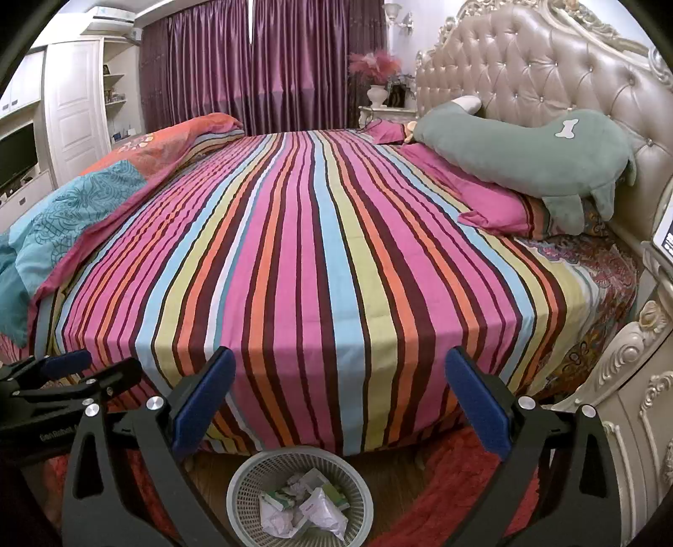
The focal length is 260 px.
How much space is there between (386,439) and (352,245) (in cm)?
32.8

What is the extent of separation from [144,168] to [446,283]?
0.928 metres

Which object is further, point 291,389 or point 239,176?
point 239,176

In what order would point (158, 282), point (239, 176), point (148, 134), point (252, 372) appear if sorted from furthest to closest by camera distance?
point (148, 134), point (239, 176), point (158, 282), point (252, 372)

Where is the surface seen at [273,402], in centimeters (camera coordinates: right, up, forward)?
(-8.7, -16.2, 29.3)

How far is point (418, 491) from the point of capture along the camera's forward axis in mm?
457

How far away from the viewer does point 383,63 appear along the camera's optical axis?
1.570 m

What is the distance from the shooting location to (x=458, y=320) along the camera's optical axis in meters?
0.286

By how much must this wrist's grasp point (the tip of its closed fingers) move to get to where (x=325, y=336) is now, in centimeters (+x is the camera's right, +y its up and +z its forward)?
(-1.9, -3.0, 14.8)

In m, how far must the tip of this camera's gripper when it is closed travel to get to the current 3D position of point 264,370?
0.177

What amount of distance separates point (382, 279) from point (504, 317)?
0.172m

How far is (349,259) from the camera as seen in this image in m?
0.369

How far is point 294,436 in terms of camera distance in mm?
338

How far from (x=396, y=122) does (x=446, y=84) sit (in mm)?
389

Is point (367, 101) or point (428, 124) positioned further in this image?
point (367, 101)

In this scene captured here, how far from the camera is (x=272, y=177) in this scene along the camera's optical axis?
0.670m

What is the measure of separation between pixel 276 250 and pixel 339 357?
0.659 ft

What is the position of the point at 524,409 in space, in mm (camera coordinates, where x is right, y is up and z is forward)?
(58, -43, 59)

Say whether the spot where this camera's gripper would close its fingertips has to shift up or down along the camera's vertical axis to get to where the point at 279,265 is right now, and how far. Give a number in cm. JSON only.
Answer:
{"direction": "up", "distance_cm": 5.0}

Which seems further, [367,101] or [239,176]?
[367,101]

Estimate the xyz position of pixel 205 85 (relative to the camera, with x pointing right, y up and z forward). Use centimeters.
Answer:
(-155.3, 217.1, 203.6)

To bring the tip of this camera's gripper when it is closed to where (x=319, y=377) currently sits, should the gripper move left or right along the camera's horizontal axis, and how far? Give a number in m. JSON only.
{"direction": "left", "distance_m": 0.027}

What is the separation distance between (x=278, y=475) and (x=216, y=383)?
52.2 centimetres

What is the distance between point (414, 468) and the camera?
0.509m

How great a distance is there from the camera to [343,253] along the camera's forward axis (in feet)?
1.255

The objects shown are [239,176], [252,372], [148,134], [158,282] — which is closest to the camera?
[252,372]

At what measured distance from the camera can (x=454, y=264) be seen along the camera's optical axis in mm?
360
